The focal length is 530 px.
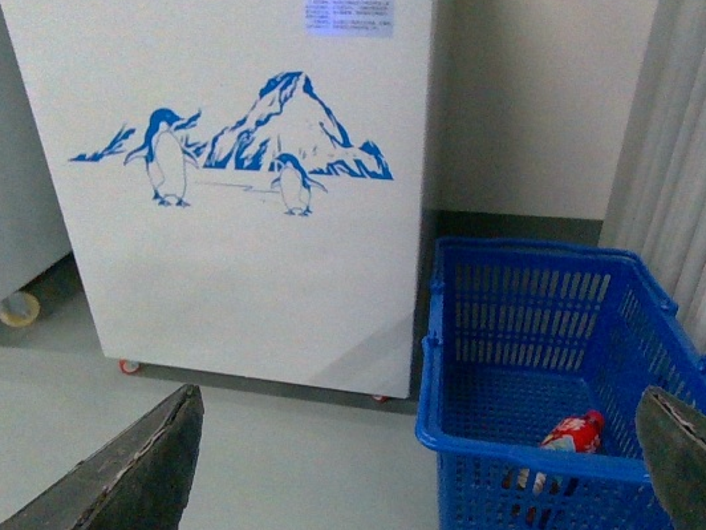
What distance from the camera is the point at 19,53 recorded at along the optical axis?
677 millimetres

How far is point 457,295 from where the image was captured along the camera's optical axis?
868 mm

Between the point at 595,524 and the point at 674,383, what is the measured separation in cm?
19.5

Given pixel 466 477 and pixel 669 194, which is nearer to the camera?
pixel 466 477

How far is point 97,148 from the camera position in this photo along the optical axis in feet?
2.34

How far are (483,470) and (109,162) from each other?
60.9cm

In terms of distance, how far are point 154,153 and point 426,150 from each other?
352mm

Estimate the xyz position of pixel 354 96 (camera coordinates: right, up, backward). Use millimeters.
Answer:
(3, 193, -614)

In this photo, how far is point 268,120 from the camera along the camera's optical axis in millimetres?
649

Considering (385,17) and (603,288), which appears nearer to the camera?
(385,17)

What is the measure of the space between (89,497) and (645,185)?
1.03m

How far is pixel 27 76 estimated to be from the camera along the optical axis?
0.69 meters

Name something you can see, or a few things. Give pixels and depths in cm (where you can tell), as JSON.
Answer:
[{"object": "drink", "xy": [571, 435], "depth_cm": 71.0}, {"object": "blue basket", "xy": [551, 460]}]

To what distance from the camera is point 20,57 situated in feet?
2.23

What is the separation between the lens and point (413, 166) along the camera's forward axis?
2.093ft

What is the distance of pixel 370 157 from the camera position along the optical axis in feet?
2.12

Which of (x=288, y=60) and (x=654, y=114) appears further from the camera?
(x=654, y=114)

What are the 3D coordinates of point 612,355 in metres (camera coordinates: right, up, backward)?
(0.408, -0.142, -0.808)
